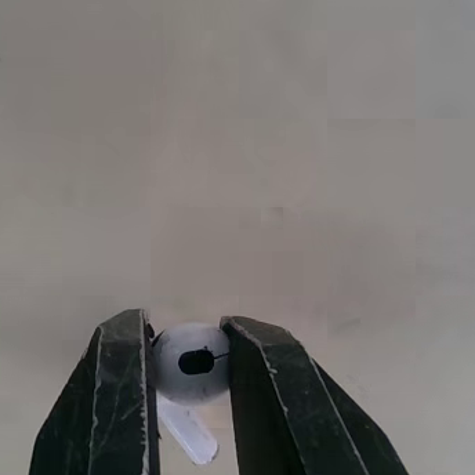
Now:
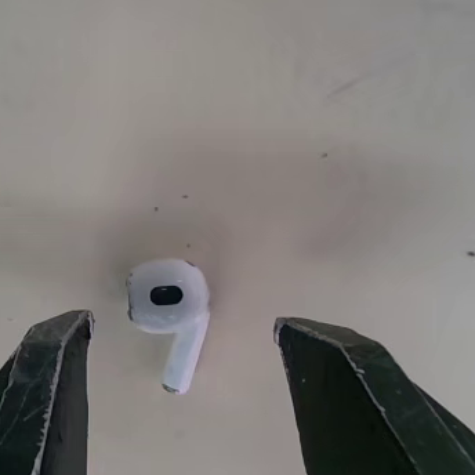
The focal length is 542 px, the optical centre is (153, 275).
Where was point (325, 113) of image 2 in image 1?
hidden
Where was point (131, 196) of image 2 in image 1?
hidden
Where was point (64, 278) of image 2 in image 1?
hidden
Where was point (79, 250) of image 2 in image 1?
hidden
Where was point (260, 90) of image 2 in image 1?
hidden
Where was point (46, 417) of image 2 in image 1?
on the gripper
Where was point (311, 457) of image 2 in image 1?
on the gripper
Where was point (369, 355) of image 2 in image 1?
on the gripper
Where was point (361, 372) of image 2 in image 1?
on the gripper
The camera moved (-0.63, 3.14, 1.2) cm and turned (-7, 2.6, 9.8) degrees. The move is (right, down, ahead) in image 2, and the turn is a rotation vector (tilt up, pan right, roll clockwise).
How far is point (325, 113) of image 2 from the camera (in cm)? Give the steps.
Match in image 1: hidden, so can't triangulate
Depth ≈ 10.2 cm
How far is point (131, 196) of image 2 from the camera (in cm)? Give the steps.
Match in image 1: hidden, so can't triangulate
Depth ≈ 10.5 cm
